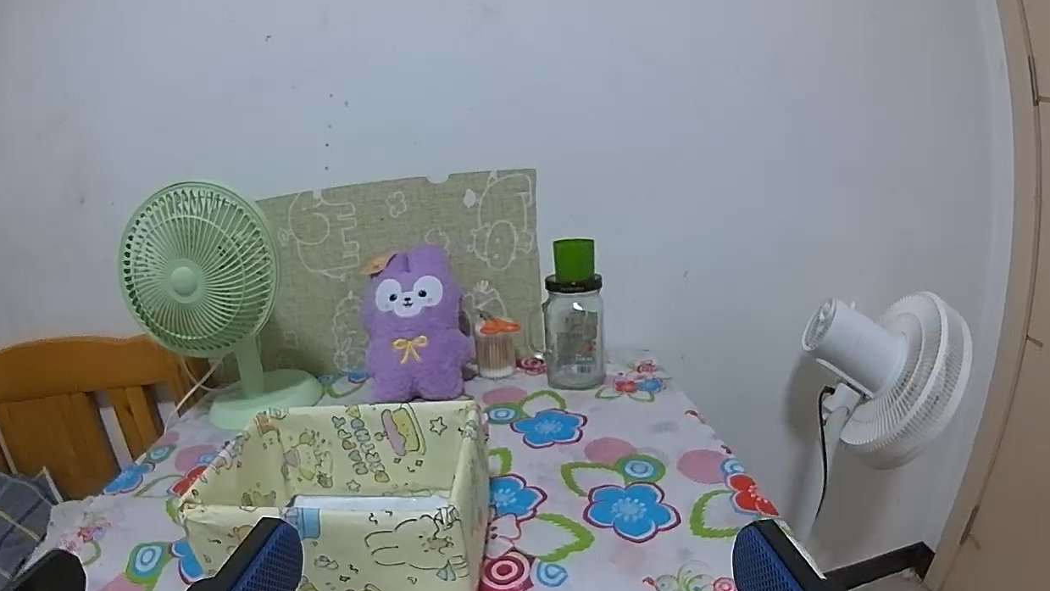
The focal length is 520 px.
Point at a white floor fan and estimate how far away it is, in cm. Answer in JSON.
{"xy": [903, 365], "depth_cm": 61.4}
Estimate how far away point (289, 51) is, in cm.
61.2
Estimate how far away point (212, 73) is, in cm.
60.7
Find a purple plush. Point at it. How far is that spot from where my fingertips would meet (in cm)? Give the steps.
Where the fingertips would meet: at (520, 518), depth ~ 12.9 cm
Purple plush: at (419, 350), depth ~ 64.7 cm
Ahead = object depth - fingertip depth = 64.7 - 12.9 = 51.8 cm
Right of the fingertips ~ -12.3 cm
Down from the fingertips ~ -6.7 cm
Distance = sqrt(ahead**2 + right**2 + down**2) = sqrt(51.8**2 + (-12.3)**2 + (-6.7)**2) = 53.7 cm
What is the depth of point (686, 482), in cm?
45.3
